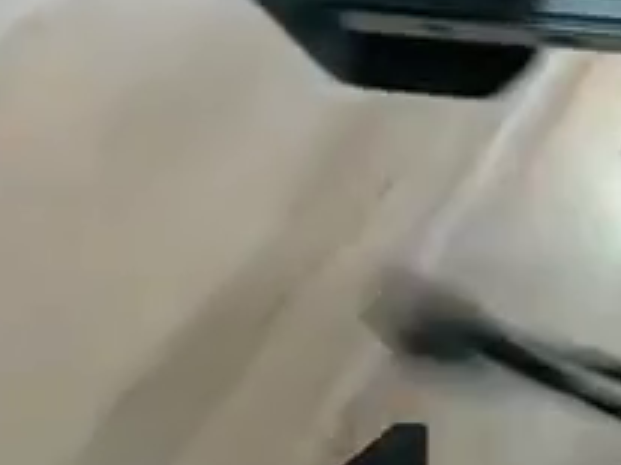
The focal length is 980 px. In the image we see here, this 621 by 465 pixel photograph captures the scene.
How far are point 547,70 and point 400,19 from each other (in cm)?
12.6

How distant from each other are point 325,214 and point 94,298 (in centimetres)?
5.3

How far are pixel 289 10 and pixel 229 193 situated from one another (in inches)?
2.30

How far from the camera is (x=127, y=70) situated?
189mm

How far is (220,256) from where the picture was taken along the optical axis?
0.188m

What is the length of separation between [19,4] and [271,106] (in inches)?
1.97

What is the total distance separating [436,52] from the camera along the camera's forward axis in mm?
166

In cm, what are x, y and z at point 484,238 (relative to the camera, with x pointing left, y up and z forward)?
(-4.2, -0.1, 22.8)

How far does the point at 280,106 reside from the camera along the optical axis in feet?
0.676

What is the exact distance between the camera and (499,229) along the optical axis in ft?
0.761

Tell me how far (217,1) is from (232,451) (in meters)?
0.090

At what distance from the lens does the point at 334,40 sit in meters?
0.156

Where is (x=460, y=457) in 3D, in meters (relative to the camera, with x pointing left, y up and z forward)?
(-0.033, -0.049, 0.205)

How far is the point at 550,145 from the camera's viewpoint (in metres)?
0.250

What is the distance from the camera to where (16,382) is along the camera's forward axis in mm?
162

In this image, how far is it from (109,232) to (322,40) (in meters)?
0.052

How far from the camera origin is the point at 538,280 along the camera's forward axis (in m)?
0.234

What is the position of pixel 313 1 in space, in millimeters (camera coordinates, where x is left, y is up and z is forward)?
(-1, 31, 137)
